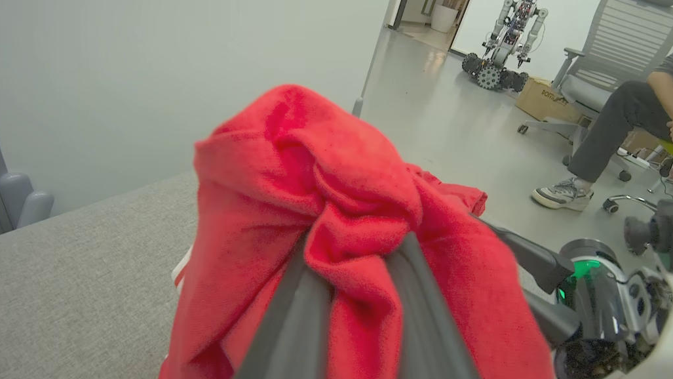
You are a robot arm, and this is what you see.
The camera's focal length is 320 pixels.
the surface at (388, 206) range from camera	7 centimetres.
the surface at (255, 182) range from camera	7 centimetres.
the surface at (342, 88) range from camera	108 centimetres.
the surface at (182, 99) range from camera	66 centimetres.
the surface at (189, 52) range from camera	61 centimetres.
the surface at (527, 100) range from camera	265 centimetres.
